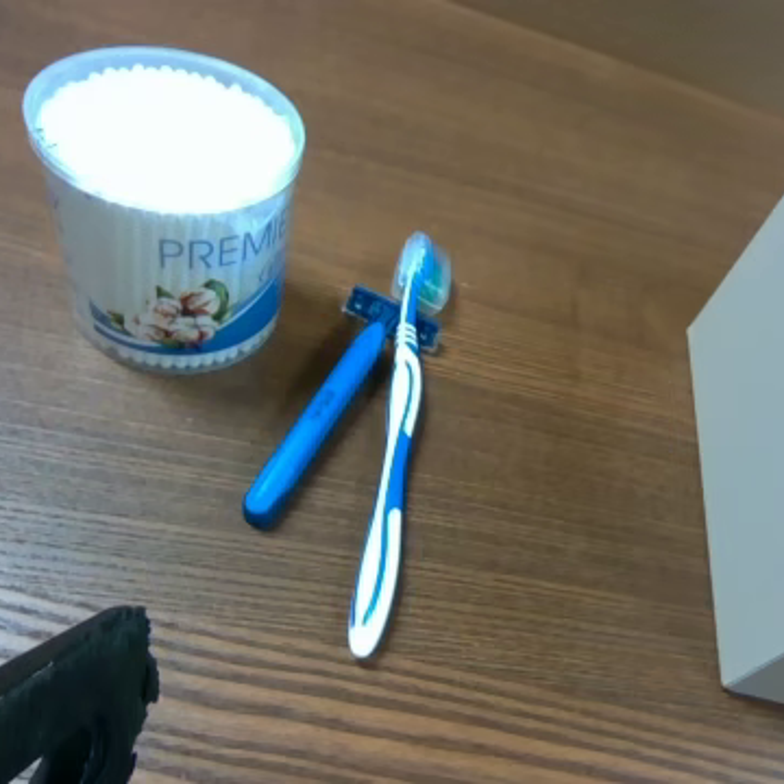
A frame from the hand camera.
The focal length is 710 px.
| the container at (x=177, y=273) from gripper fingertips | 0.175 metres |
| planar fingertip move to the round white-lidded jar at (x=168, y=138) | 0.102 metres left, 0.047 metres up |
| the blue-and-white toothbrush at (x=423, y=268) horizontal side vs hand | left |
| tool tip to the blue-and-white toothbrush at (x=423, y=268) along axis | 0.228 metres |
